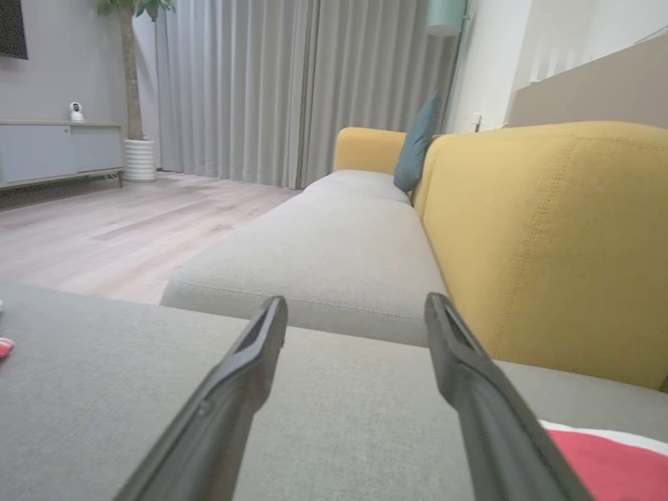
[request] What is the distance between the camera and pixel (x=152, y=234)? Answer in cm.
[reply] Roughly 189.4 cm
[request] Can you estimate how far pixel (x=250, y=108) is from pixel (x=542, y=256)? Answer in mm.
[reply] Roughly 3734 mm
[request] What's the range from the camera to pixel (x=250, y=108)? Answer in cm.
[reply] Roughly 370.4 cm
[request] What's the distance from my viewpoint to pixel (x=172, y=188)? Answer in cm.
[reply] Roughly 313.7 cm
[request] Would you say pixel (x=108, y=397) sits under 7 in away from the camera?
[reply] No
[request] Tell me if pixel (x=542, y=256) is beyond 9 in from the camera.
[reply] Yes
